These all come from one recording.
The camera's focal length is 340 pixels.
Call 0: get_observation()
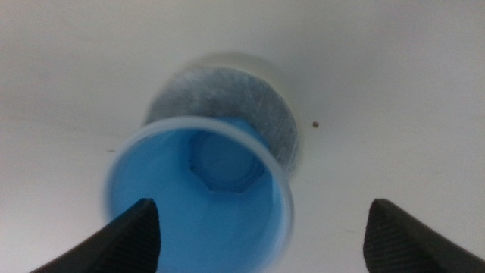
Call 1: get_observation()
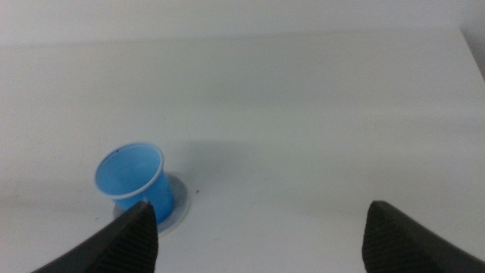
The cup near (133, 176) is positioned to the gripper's left.
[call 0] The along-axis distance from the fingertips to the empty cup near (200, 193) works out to 7.4 cm.
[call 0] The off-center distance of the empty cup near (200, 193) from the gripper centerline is 3.0 cm left.
